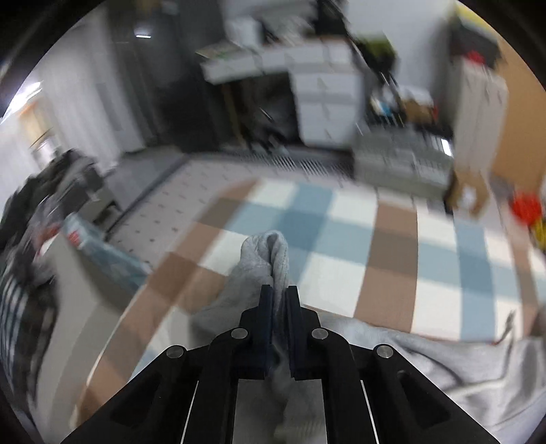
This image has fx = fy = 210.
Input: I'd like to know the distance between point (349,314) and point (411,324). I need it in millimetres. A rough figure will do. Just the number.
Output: 62
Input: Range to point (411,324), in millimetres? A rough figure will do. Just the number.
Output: 155
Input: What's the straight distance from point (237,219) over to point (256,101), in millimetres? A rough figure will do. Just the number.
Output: 1426
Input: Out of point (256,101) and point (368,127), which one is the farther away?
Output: point (256,101)
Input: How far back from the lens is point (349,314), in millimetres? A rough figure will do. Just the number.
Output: 176
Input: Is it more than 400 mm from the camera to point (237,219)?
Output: Nope
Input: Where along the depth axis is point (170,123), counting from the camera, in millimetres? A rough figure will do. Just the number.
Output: 1484
